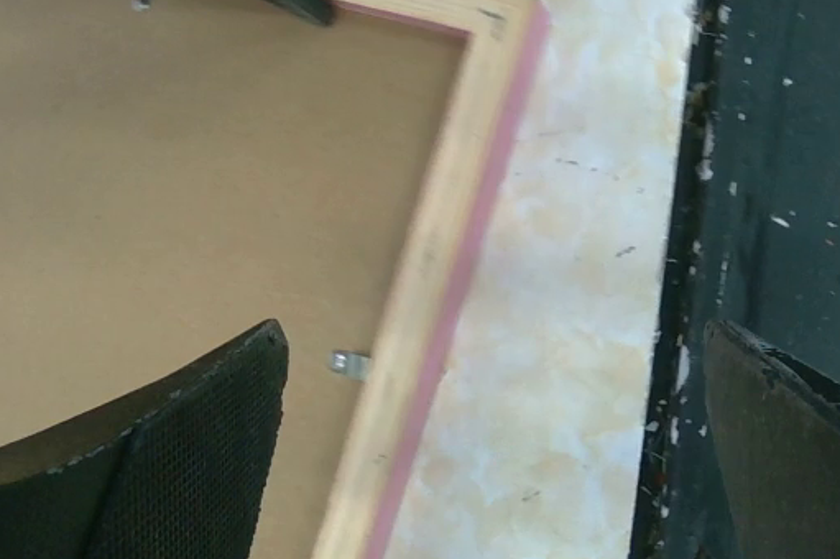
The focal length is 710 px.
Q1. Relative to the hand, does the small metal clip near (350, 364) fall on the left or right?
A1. left

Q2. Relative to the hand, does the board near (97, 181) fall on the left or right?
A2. left

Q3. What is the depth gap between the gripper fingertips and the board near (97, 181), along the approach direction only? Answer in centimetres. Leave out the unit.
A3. 10.5

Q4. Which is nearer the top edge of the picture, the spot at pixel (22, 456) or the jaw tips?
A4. The jaw tips

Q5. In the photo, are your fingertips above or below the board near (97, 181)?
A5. Below

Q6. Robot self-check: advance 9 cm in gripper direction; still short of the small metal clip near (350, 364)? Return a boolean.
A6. False

